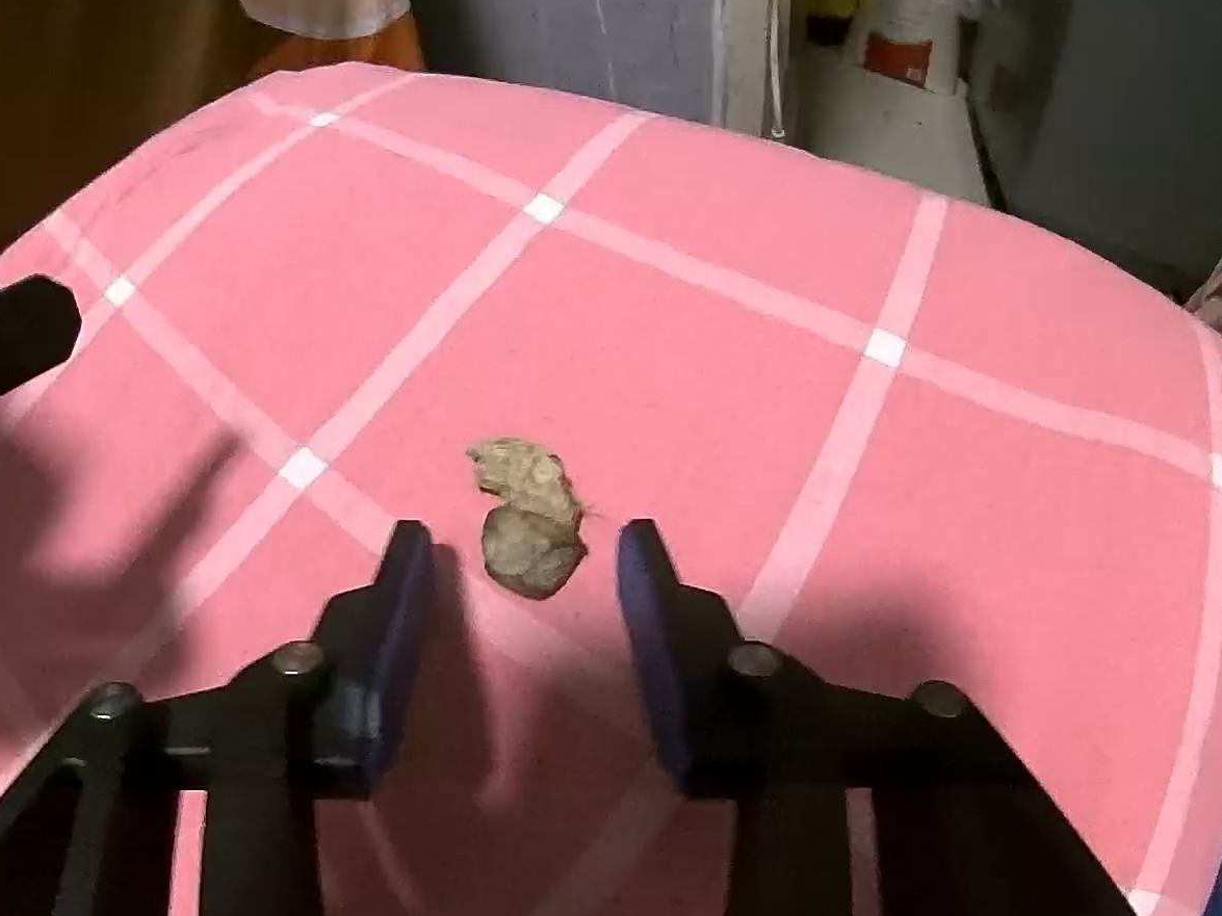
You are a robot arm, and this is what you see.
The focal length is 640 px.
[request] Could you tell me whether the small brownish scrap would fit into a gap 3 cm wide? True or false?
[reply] true
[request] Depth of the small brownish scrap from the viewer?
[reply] approx. 12.0 cm
